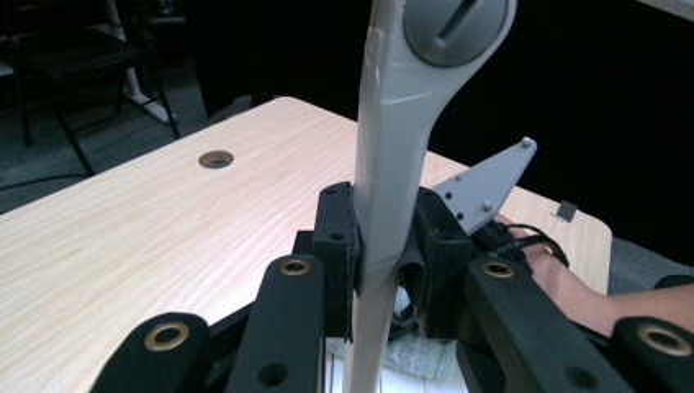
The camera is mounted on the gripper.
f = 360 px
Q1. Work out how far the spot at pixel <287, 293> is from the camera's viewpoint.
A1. 0.064 metres

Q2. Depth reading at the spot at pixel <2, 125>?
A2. 1.599 metres

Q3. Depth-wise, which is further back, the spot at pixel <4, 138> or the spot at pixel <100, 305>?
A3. the spot at pixel <4, 138>

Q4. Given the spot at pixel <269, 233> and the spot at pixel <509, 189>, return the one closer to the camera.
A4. the spot at pixel <509, 189>

